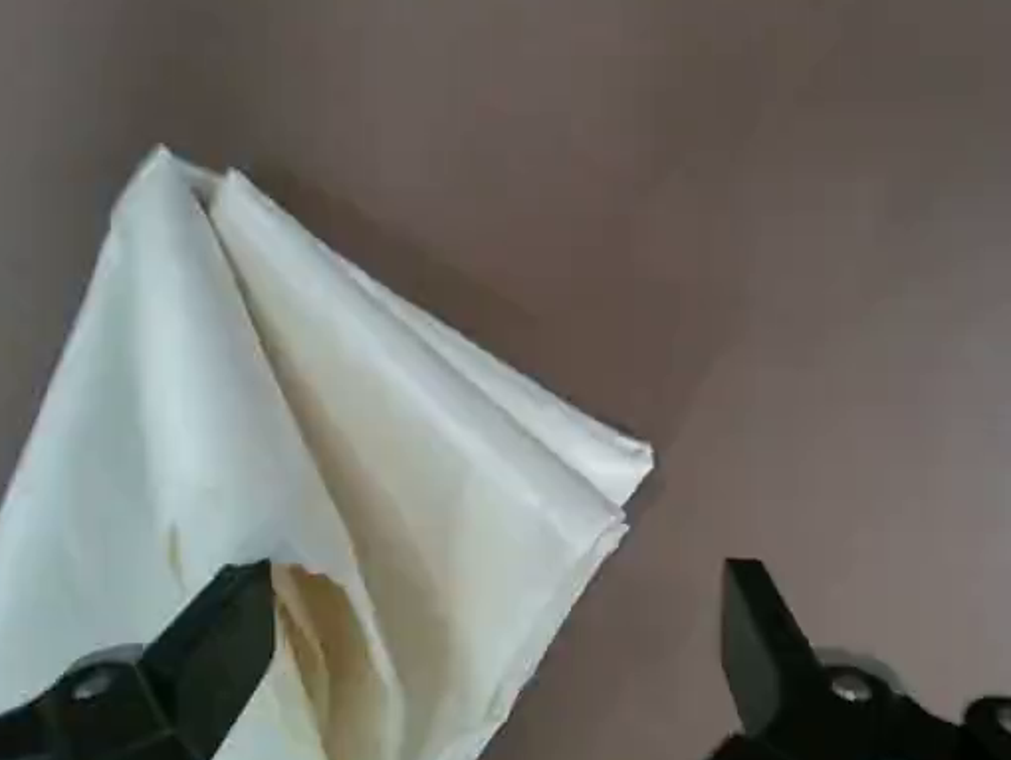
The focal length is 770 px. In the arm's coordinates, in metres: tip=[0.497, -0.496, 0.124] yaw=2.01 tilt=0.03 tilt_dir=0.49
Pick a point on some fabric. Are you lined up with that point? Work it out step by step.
Fabric: at (250, 403)
Spot straight below the gripper: (515, 471)
Gap right in the picture ≈ -0.066 m
Gap up in the picture ≈ 0.024 m
Picture right, in the arm's axes = (cos(yaw), sin(yaw)) = (cos(2.01), sin(2.01)) = (-0.425, 0.905)
Picture up, in the arm's axes = (-sin(yaw), cos(yaw)) = (-0.905, -0.425)
Move = gap right * picture right + gap up * picture up = -0.066 * (-0.425, 0.905) + 0.024 * (-0.905, -0.425) = (0.006, -0.070) m
Goal = tip + move = (0.497, -0.496) + (0.006, -0.070) = (0.503, -0.566) m
Distance to move = sqrt(0.006^2 + (-0.070)^2) = 0.070 m
Lined up (within 0.02 m)? 0.070 >= 0.02, so no
